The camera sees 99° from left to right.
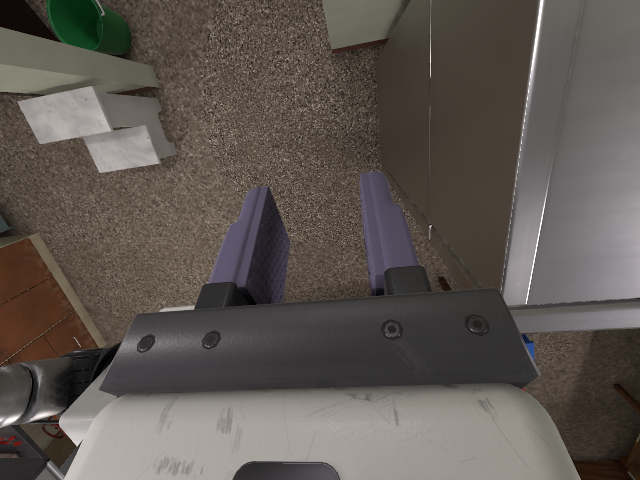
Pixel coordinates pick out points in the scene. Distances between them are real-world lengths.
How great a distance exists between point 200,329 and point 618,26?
1.438ft

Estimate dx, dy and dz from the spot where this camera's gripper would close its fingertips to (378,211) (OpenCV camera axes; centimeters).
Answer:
(2.0, 0.4, -3.5)

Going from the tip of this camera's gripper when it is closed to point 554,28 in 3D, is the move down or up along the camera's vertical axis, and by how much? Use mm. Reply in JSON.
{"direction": "up", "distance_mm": 194}

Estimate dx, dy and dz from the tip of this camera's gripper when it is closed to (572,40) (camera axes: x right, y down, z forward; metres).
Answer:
(0.250, -0.185, 0.140)

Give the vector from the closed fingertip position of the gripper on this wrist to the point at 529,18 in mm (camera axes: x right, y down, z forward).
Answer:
(213, -212, 147)

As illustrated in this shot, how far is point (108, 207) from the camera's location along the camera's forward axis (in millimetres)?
2011

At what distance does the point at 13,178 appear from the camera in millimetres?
1975

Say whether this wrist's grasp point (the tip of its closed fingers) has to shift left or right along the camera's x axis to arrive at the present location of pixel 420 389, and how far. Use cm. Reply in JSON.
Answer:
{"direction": "right", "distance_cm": 1.9}

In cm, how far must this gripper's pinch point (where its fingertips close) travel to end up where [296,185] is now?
174.2

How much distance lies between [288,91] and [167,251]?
148.9 centimetres

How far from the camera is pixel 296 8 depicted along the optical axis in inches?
56.55

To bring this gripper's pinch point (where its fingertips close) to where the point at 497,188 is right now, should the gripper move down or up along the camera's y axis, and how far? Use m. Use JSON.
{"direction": "up", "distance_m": 0.057}

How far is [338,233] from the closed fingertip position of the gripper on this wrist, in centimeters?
182.4

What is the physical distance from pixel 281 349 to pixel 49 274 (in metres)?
3.04

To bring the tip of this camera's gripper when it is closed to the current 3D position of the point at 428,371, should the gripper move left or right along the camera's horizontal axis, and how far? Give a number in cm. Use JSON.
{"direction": "right", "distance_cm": 2.1}

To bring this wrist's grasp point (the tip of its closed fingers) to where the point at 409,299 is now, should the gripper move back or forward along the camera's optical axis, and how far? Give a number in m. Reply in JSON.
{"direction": "back", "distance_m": 0.066}

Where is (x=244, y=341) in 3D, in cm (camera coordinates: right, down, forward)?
(-1.8, 2.4, 6.5)

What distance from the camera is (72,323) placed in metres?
2.32

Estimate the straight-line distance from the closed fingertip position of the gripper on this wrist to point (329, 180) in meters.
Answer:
1.71

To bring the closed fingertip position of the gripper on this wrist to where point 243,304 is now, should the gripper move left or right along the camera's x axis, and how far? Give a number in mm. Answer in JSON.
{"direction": "left", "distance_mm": 25}
